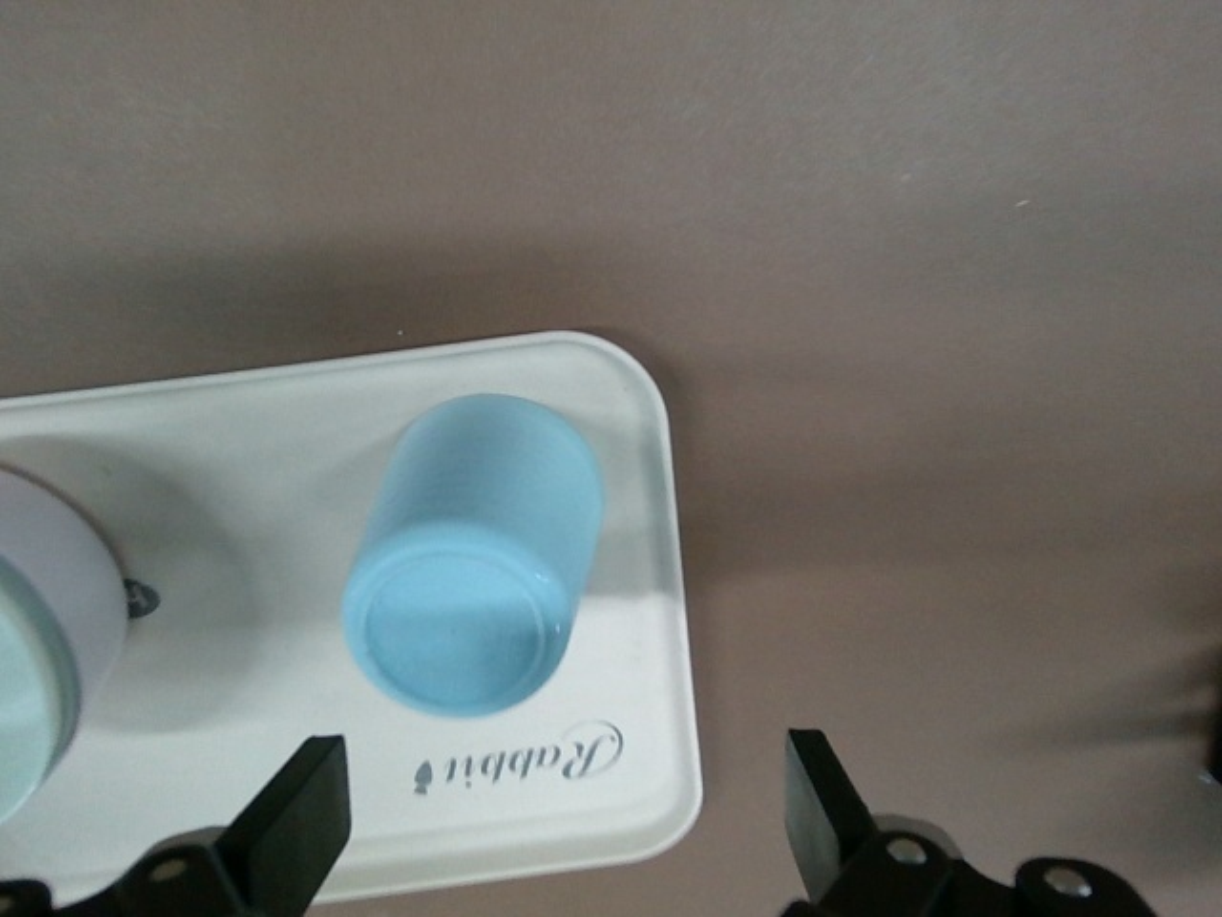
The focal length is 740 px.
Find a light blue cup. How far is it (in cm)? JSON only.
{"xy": [480, 554], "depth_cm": 17.8}
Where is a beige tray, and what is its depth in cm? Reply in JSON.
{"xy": [231, 480], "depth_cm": 25.2}
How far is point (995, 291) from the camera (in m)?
0.24
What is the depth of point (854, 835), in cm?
11.4
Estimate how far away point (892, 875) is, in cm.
9.9
